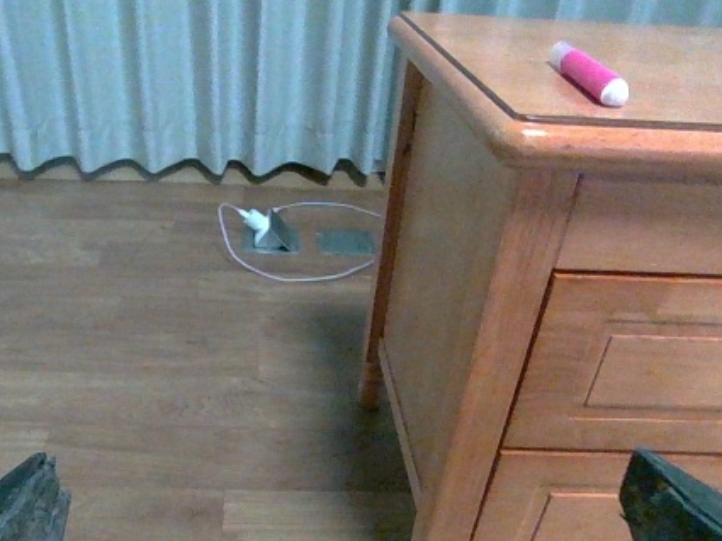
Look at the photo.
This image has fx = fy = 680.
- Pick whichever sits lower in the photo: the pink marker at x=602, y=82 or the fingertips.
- the fingertips
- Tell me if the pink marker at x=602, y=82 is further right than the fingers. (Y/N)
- Y
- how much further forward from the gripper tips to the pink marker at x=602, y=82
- 34.5 cm
